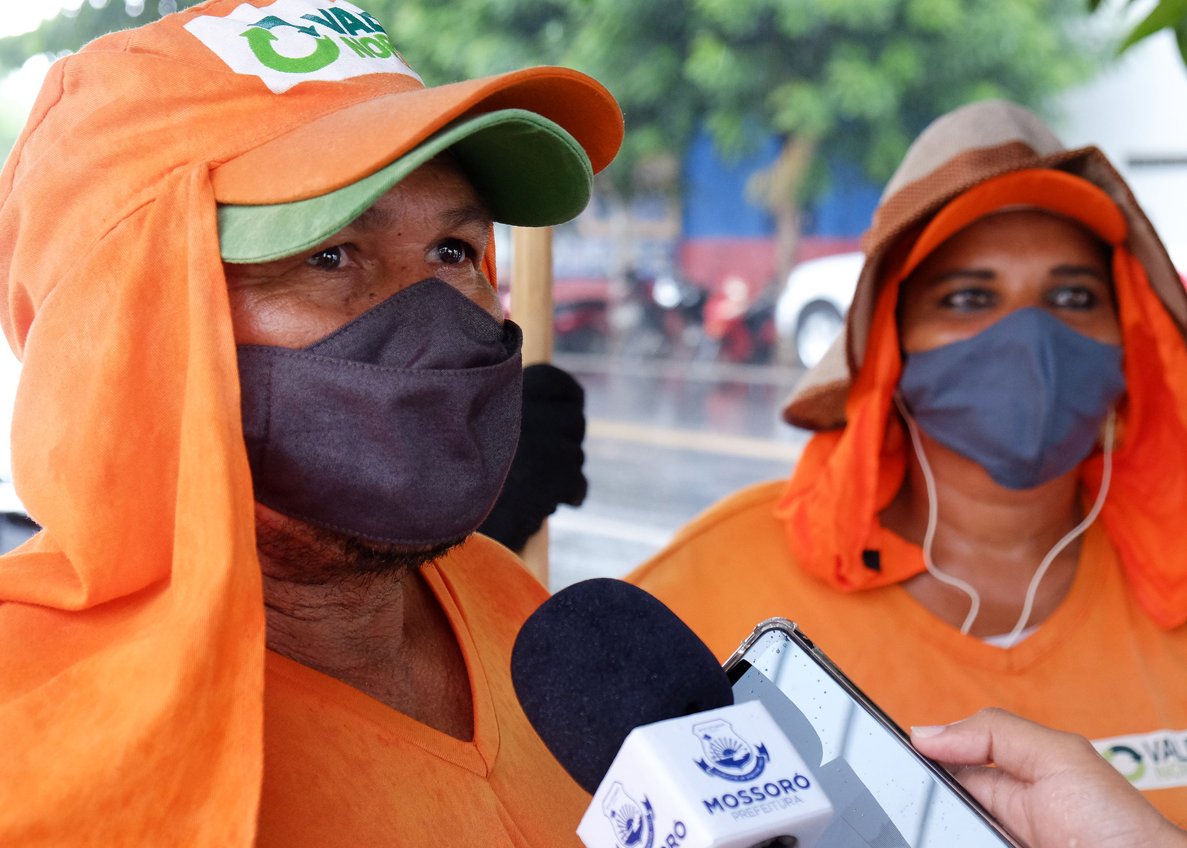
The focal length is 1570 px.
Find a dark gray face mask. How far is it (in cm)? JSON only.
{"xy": [388, 418], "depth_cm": 67.2}
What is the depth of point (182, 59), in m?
0.68
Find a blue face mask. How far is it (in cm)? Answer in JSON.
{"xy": [1015, 397], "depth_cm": 100.2}
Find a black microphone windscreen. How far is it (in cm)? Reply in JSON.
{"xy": [609, 671], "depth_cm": 64.5}
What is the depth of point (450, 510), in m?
0.69
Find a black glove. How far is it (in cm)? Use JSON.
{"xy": [542, 457], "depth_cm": 97.9}
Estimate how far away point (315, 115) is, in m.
0.69
